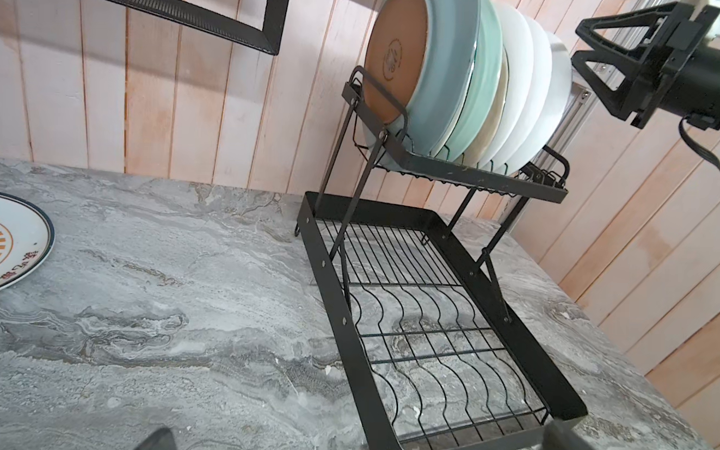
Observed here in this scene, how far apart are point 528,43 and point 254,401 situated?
44.4cm

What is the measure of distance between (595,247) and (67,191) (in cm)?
100.4

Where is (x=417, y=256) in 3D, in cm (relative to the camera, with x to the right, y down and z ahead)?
(10.8, 5.7, 68.8)

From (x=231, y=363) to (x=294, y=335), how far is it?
0.280 feet

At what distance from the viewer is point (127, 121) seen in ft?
1.886

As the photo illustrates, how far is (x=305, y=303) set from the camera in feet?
1.660

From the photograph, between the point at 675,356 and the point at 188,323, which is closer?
the point at 188,323

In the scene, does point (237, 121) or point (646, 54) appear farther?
point (237, 121)

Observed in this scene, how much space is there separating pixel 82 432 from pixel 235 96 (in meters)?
0.481

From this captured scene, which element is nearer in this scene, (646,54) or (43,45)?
(646,54)

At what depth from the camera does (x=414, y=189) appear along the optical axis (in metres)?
0.870

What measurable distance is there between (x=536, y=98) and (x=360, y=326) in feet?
1.112

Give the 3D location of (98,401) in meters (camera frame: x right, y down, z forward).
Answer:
(-0.236, 0.149, 0.324)

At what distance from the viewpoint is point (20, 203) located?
1.454 feet

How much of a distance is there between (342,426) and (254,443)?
0.092 m

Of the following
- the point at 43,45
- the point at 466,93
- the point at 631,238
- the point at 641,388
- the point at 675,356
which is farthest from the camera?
the point at 631,238

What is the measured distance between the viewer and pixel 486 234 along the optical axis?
0.907 meters

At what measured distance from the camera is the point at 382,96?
1.386 feet

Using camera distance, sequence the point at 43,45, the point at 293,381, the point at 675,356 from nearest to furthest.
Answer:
the point at 293,381
the point at 43,45
the point at 675,356

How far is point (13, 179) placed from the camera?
49.2 centimetres

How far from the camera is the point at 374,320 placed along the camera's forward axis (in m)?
0.529

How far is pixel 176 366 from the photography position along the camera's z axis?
37.5 centimetres

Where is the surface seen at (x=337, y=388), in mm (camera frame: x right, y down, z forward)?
(-26, 178, 421)
